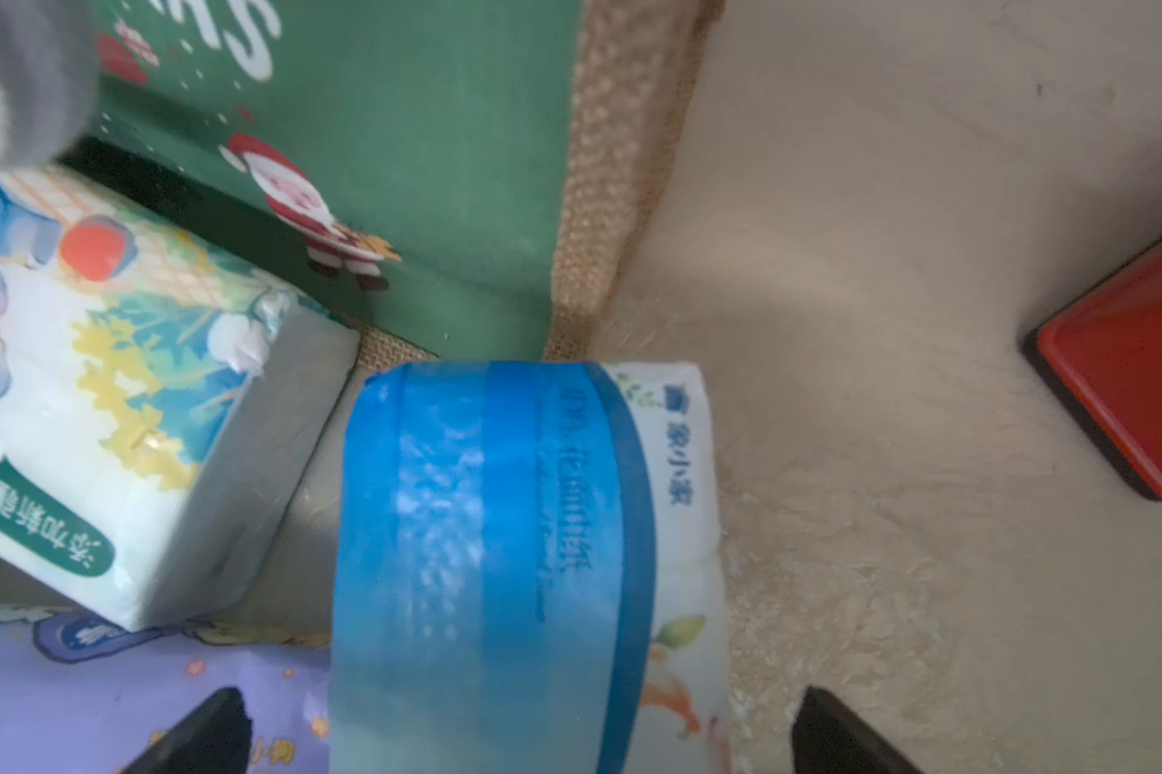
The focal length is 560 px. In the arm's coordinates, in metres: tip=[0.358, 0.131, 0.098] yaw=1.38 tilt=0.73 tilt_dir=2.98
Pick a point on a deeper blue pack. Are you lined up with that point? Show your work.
Deeper blue pack: at (484, 566)
Where the gripper would land if it went straight down: (525, 731)
Error right in the picture ≈ -0.007 m
Error up in the picture ≈ 0.025 m
Picture right, in the arm's axes = (cos(yaw), sin(yaw)) = (cos(1.38), sin(1.38)) = (0.190, 0.982)
Picture up, in the arm's axes = (-sin(yaw), cos(yaw)) = (-0.982, 0.190)
Move = error right * picture right + error up * picture up = -0.007 * (0.190, 0.982) + 0.025 * (-0.982, 0.190) = (-0.026, -0.002) m
Target = tip + move = (0.358, 0.131) + (-0.026, -0.002) = (0.332, 0.129) m
Length of the move = sqrt((-0.026)^2 + (-0.002)^2) = 0.026 m
Lined up (within 0.02 m)? 0.026 >= 0.02, so no
